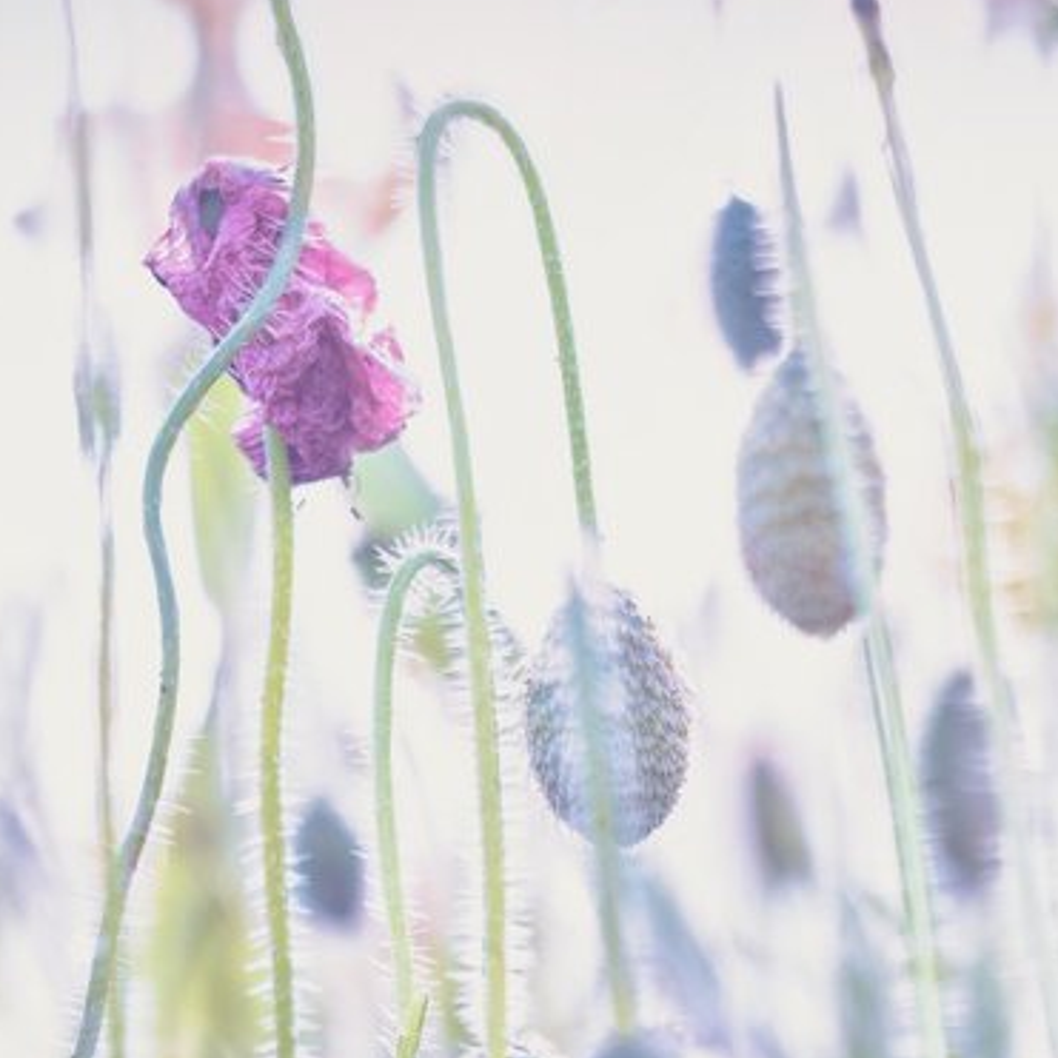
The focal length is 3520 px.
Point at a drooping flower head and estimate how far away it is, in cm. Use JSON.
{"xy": [303, 329], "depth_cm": 25.7}
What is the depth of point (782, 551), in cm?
26.5
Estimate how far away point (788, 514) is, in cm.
26.4
